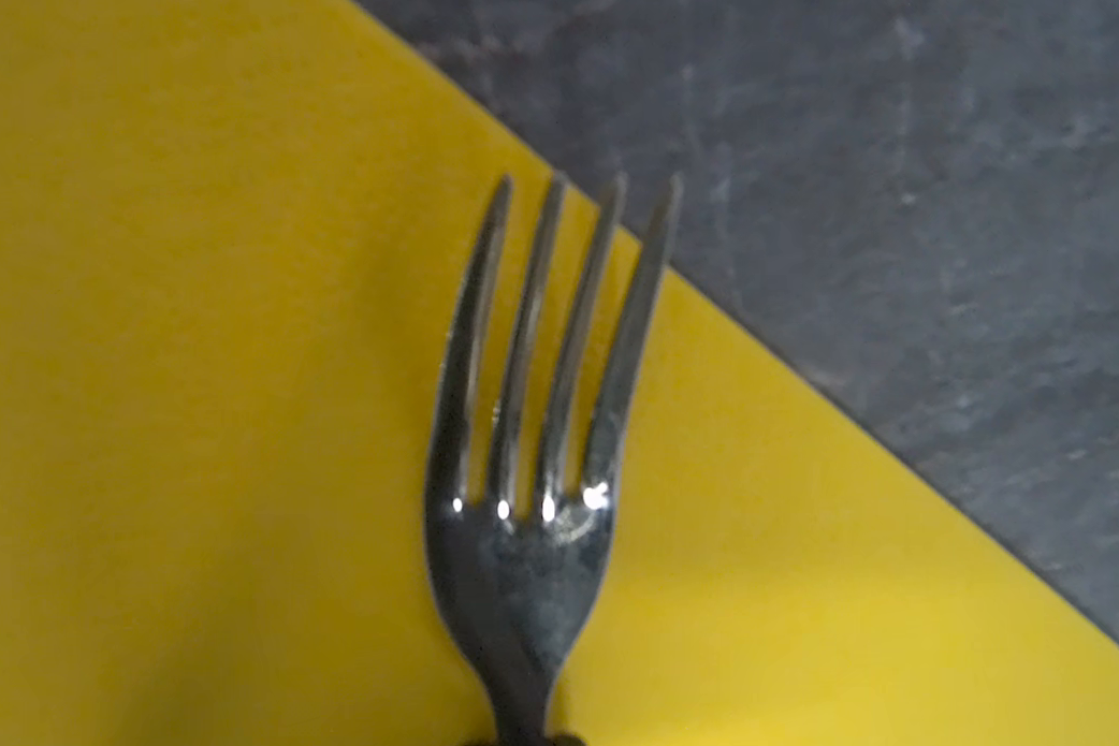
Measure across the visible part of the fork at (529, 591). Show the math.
Real size: about 2.0 cm
Endpoints: (431, 575), (595, 603)
Size in pixels = sqrt((595 - 431)^2 + (603 - 575)^2) = 166 px
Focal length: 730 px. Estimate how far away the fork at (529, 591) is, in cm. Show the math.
Distance = focal length * real size / size in pixels = 730 * 2.0 / 166 = 8.8 cm
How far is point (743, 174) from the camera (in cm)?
7.9
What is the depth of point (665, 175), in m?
0.08
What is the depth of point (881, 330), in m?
0.09
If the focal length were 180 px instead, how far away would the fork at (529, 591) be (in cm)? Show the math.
Distance = focal length * real size / size in pixels = 180 * 2.0 / 166 = 2.2 cm
